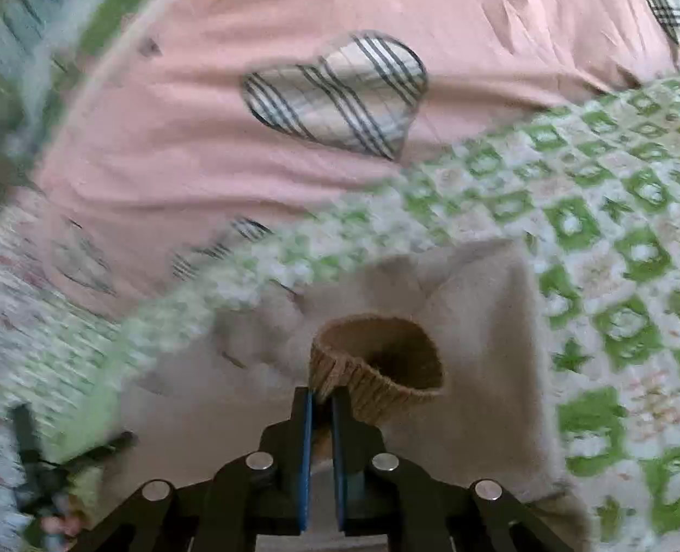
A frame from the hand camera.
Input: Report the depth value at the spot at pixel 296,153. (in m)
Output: 0.407 m
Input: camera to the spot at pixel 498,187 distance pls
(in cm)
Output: 29.0 cm
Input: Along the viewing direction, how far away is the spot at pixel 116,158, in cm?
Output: 40.9 cm
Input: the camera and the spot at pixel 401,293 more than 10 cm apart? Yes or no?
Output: yes
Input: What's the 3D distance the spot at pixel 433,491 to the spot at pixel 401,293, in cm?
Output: 19.5 cm
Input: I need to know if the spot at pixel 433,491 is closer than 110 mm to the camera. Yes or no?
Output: yes
